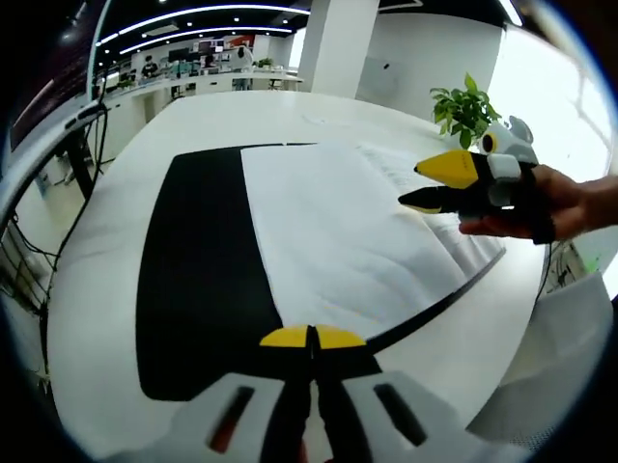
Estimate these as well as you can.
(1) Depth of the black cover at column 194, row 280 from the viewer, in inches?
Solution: 5.2 inches
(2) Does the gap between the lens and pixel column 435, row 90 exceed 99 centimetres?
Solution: No
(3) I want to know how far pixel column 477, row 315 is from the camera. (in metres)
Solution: 0.145 metres
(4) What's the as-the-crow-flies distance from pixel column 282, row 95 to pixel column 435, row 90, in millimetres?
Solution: 661 millimetres
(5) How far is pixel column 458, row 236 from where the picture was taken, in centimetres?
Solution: 21.1 centimetres
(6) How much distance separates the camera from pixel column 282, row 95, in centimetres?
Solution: 71.9 centimetres
